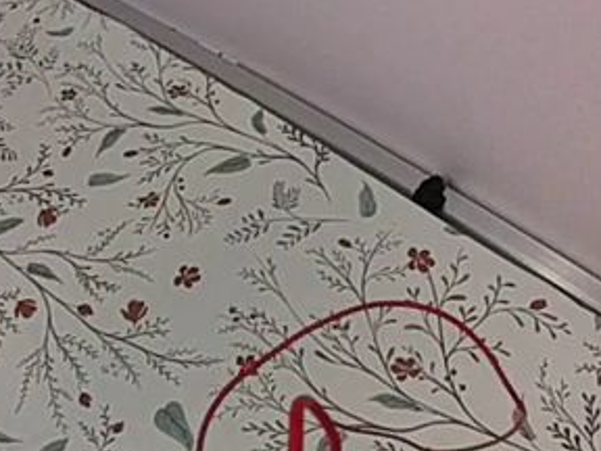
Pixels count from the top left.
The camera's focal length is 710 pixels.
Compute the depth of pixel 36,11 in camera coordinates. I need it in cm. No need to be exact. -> 63 centimeters or so.
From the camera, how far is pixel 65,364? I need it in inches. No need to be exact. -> I'd estimate 16 inches.
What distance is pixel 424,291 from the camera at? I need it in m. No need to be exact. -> That's 0.43 meters.
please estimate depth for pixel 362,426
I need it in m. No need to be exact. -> Estimated at 0.38 meters.
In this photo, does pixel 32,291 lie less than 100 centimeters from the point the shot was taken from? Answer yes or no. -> Yes.
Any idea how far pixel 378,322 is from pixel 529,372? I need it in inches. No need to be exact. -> roughly 4 inches
